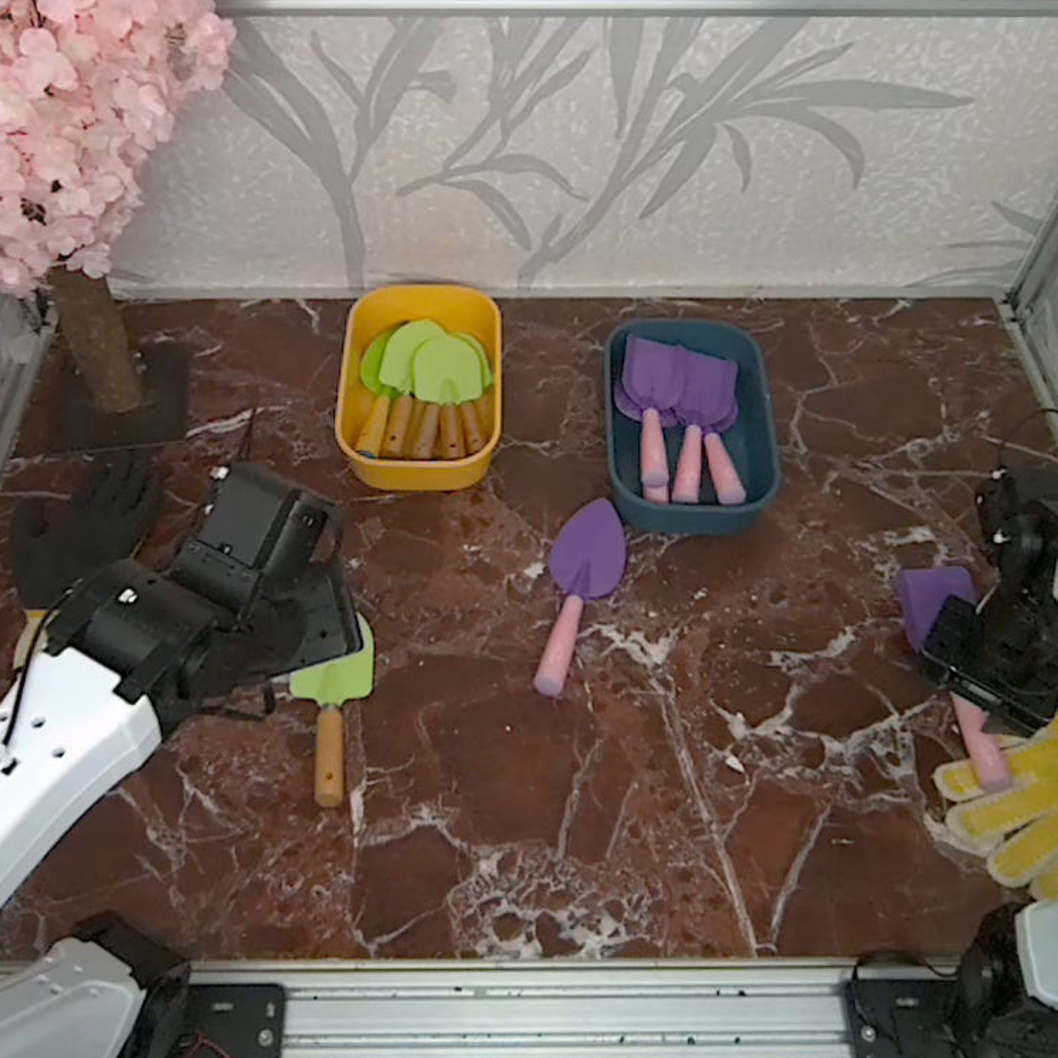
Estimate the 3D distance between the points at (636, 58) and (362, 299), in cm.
38.3
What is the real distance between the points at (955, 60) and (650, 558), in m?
0.587
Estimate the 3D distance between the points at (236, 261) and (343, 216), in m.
0.150
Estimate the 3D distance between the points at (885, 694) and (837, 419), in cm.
31.1
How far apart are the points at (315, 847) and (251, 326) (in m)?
0.591
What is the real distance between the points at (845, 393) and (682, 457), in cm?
22.5
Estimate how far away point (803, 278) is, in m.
1.271
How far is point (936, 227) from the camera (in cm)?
121.3
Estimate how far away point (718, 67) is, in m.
1.056
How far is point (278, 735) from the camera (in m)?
0.899
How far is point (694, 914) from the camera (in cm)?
81.0
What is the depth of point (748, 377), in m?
1.109
